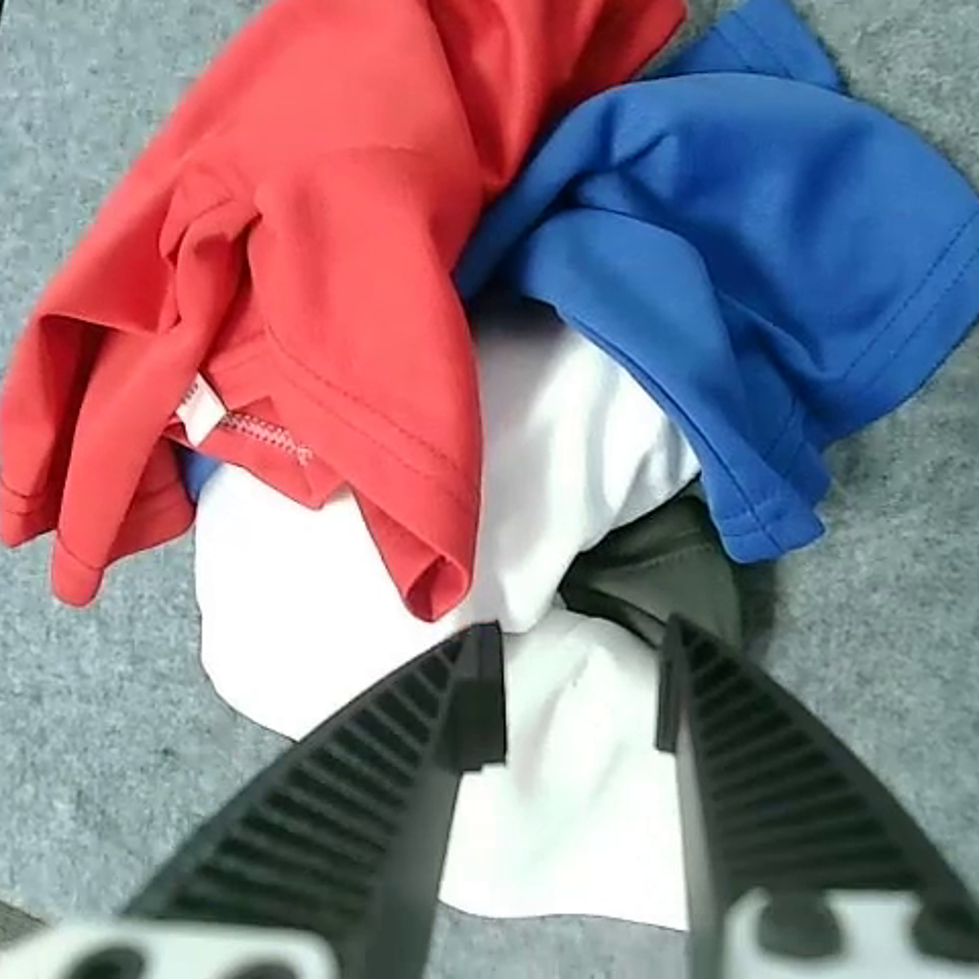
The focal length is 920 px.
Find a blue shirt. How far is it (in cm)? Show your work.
Location: (763, 268)
Edges: (580, 108), (894, 407)
Size in pixels = sqrt((894 - 580)^2 + (407 - 108)^2) = 434 px
Real size ≈ 11.5 cm
Distance = focal length * real size / size in pixels = 920 * 11.5 / 434 = 24.4 cm
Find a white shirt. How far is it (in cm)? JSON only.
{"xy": [541, 796], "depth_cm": 24.3}
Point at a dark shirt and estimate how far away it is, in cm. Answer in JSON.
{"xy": [670, 570], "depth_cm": 24.6}
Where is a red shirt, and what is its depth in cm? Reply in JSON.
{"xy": [276, 268], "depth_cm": 20.6}
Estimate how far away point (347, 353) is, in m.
0.201
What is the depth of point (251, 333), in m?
0.243
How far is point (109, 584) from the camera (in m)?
0.352
